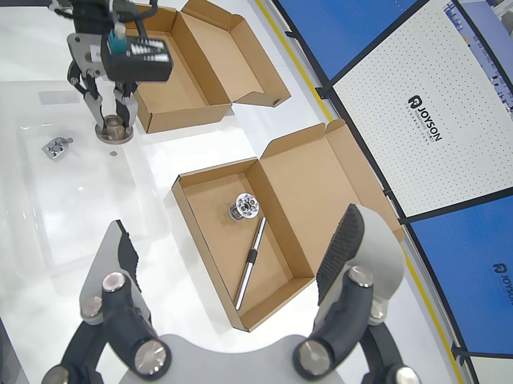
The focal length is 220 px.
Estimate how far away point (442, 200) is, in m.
1.584
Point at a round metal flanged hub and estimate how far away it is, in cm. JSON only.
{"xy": [113, 132], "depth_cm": 34.9}
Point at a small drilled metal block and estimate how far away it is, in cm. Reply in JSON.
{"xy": [55, 147], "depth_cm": 37.7}
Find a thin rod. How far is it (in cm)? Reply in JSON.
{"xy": [251, 258], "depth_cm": 47.6}
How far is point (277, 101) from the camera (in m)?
0.644
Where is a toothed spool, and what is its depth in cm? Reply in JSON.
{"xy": [243, 206], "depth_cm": 47.0}
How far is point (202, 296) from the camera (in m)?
0.423
